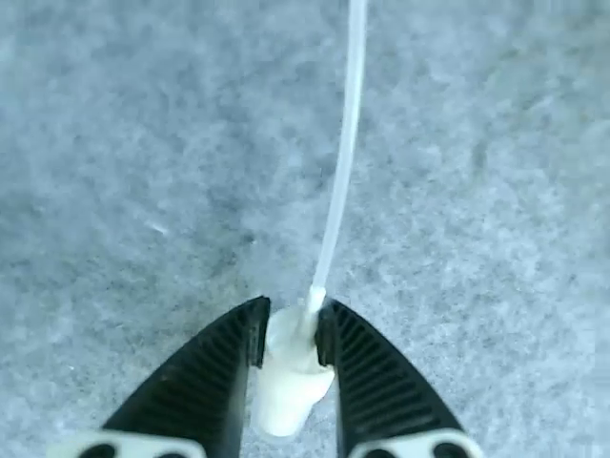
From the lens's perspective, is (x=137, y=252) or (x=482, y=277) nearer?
(x=137, y=252)

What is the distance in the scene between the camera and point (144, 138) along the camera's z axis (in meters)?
0.126

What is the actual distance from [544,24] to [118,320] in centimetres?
16.6

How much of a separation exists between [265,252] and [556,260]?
0.109 metres

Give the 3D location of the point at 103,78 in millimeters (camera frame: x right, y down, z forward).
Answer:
(-59, -42, 120)

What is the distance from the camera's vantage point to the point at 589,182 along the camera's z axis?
155 millimetres

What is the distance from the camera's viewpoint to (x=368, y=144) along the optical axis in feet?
0.450

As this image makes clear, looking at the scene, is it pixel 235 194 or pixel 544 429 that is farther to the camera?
pixel 544 429

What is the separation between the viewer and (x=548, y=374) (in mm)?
177

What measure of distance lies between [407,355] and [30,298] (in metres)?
0.129

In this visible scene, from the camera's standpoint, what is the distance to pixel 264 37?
124 millimetres

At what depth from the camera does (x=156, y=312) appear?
141 millimetres

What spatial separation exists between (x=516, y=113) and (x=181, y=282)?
0.405 ft

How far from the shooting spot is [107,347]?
0.465 ft

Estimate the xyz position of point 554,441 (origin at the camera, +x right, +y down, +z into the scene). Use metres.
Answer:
(0.105, 0.093, 0.189)

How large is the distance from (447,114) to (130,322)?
0.123 metres

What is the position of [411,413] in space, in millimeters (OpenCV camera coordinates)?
(18, 36, 84)

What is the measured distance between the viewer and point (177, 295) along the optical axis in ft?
0.461

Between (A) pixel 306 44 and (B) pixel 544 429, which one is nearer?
(A) pixel 306 44

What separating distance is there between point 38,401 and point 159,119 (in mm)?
102

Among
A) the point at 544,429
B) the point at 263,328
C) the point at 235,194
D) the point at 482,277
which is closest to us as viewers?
the point at 263,328

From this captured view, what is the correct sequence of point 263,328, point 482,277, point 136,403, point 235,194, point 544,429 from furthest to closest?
1. point 544,429
2. point 482,277
3. point 235,194
4. point 263,328
5. point 136,403

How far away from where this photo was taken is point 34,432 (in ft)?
0.478
